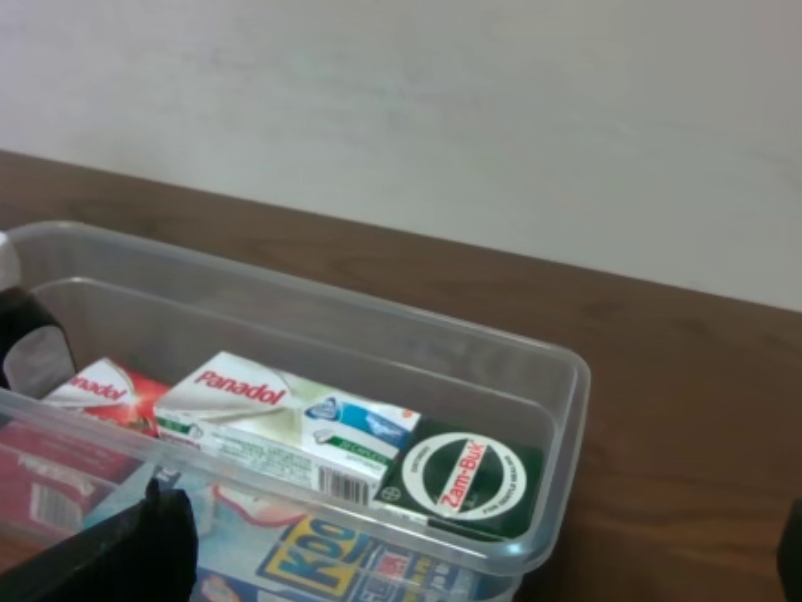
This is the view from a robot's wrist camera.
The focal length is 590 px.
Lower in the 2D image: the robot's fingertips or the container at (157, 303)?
The robot's fingertips
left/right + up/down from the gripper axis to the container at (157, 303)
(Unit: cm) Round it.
19 cm left, 6 cm down
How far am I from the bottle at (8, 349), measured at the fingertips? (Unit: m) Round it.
Around 0.30 m
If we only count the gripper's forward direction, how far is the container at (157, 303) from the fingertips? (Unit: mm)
Around 234 mm
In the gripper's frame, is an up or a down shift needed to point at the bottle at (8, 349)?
Down
